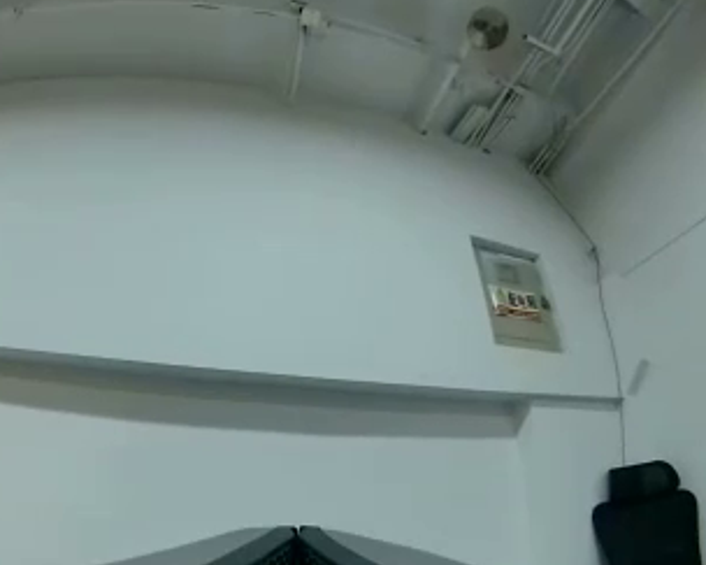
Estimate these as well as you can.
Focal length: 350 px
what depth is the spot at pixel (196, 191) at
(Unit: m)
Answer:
1.293 m.
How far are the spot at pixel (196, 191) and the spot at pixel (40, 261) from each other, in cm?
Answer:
63.0 cm.
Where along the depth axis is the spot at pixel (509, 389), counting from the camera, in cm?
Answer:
127.0 cm.
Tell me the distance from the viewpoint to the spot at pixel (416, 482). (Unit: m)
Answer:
1.119 m.
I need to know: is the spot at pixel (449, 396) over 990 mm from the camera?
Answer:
Yes.
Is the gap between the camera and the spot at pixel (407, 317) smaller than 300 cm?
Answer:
Yes.
